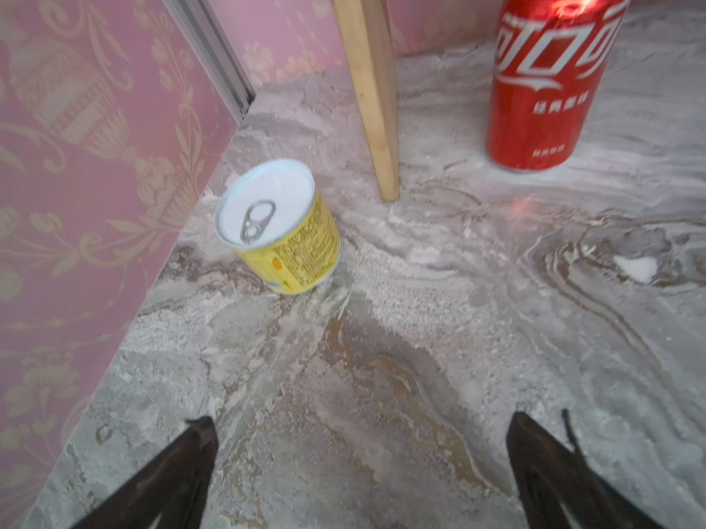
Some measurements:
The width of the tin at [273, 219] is seven centimetres.
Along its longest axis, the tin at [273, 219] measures ten centimetres.
